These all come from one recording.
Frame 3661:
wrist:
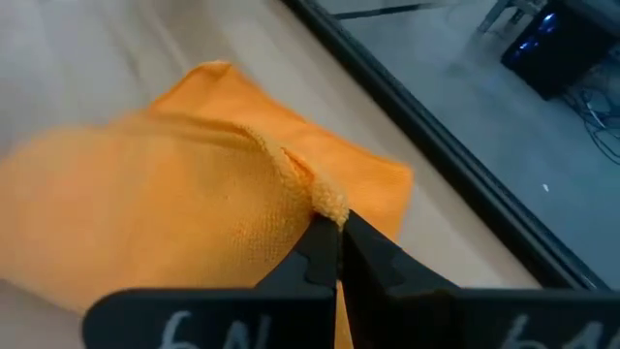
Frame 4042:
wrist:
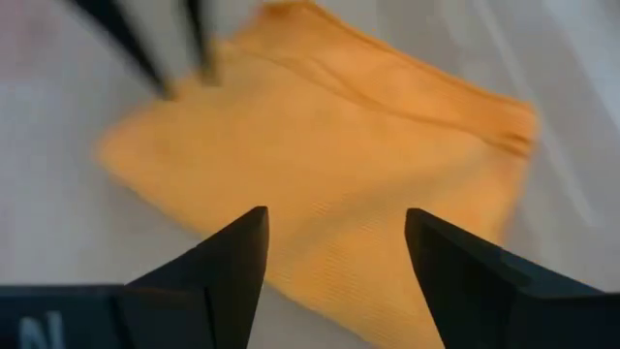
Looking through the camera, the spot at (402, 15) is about 0.8 feet away.
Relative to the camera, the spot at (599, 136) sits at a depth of 0.7 feet.
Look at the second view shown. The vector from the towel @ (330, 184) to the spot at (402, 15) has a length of 0.5 feet.
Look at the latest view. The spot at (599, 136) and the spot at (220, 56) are 0.9 feet apart.
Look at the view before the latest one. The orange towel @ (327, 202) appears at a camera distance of 0.3 feet.
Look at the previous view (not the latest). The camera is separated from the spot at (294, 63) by 1.1 feet.
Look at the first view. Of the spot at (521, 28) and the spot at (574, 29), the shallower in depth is the spot at (574, 29).
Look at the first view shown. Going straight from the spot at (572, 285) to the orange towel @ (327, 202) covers 0.8 feet.
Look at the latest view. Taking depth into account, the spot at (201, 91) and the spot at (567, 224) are 0.8 feet apart.
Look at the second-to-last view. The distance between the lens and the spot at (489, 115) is 5.8 feet.
